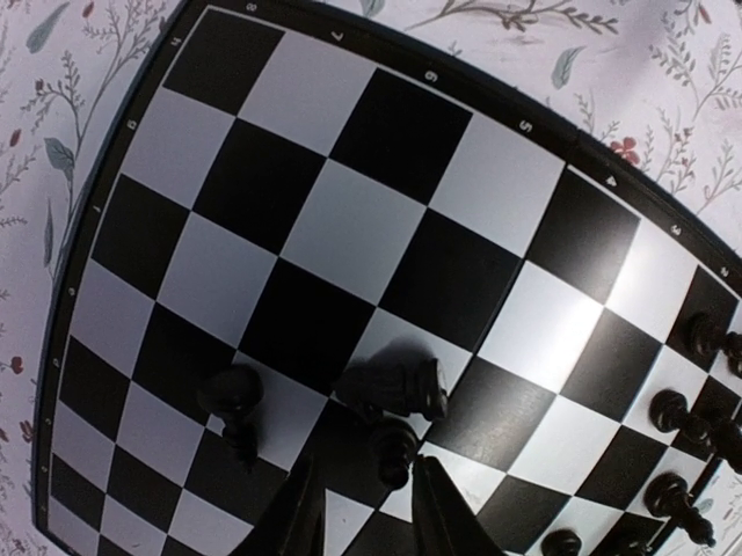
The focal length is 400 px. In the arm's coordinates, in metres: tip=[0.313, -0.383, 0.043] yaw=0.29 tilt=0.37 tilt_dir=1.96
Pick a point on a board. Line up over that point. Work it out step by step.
Board: pixel (320, 196)
Where the gripper would land: (371, 444)
Offset right in the image ~ -0.015 m
Offset up in the image ~ 0.072 m
Image right, in the arm's axes = (cos(yaw), sin(yaw)) = (cos(0.29), sin(0.29)) = (0.958, 0.286)
Image up, in the arm's axes = (-sin(yaw), cos(yaw)) = (-0.286, 0.958)
Move = offset right * image right + offset up * image up = -0.015 * (0.958, 0.286) + 0.072 * (-0.286, 0.958) = (-0.035, 0.065) m
Goal = tip + move = (0.313, -0.383) + (-0.035, 0.065) = (0.278, -0.318) m
Length of the move = sqrt((-0.035)**2 + 0.065**2) = 0.074 m
Lined up to begin with (within 0.02 m)? 0.074 >= 0.02, so no
